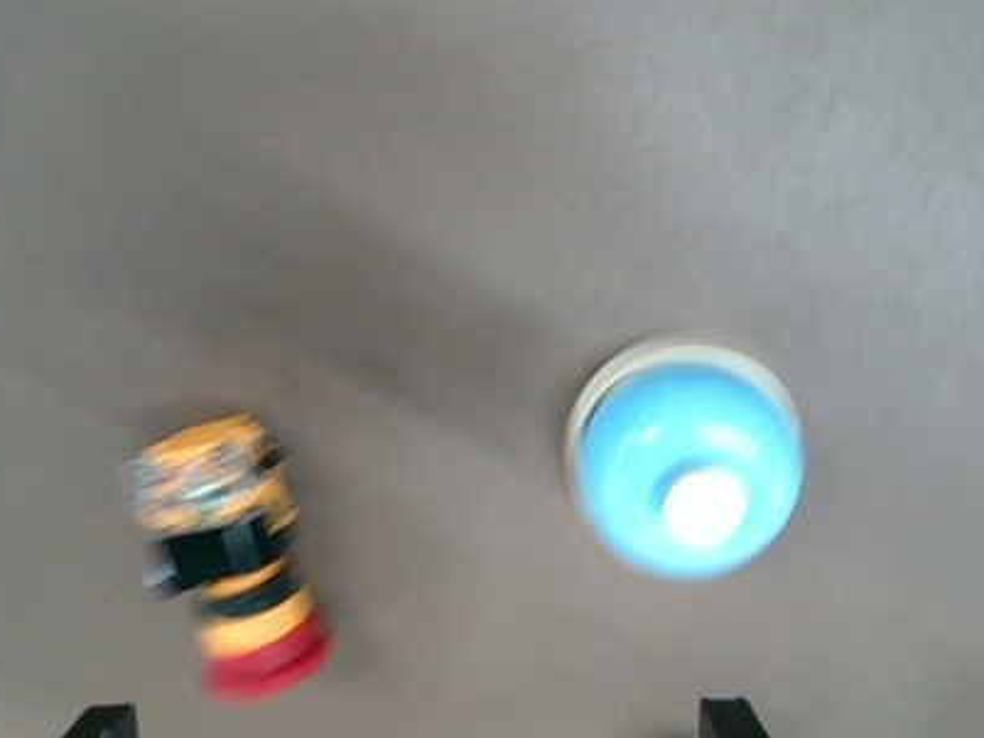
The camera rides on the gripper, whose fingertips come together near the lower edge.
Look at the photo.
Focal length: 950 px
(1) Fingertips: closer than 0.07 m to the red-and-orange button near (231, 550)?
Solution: No.
